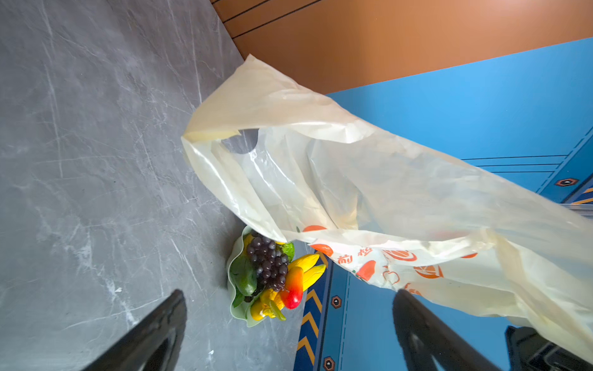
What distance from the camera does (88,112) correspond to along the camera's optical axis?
26.3 centimetres

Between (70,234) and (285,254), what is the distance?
35.2 centimetres

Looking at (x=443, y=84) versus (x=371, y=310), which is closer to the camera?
(x=443, y=84)

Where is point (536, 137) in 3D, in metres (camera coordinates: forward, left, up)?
(0.555, -0.609, 0.114)

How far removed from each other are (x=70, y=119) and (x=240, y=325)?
498 mm

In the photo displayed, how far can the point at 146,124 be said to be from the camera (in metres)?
0.325

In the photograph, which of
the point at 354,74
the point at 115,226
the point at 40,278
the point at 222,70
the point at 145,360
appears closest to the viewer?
the point at 145,360

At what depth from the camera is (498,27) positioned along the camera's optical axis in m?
0.392

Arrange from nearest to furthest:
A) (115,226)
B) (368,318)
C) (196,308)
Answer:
(115,226)
(196,308)
(368,318)

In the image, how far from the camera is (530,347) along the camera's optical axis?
0.803 ft

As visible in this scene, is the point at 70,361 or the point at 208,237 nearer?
the point at 70,361

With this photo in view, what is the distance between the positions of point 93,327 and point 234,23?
0.583 m

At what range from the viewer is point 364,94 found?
22.34 inches

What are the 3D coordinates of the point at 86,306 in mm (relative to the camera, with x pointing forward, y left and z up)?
(264, 268, -144)

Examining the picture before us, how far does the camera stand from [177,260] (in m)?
0.372

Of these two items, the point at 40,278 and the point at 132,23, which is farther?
the point at 132,23

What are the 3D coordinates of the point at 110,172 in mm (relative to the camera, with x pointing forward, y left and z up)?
(285, 257, 17)

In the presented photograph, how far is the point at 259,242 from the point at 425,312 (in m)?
0.397

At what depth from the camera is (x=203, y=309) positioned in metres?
0.423

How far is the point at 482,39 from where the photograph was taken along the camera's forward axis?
0.412 metres

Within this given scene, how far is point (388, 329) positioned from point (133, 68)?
3.239 ft

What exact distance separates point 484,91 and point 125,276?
77.4cm

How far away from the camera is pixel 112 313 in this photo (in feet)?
0.948
